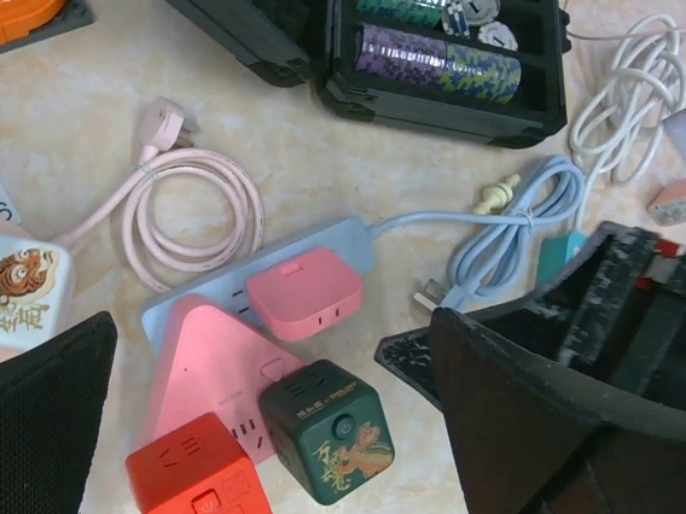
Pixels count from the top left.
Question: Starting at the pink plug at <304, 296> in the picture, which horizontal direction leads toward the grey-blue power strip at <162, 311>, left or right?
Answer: left

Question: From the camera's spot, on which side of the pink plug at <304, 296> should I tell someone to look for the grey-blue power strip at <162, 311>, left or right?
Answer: left

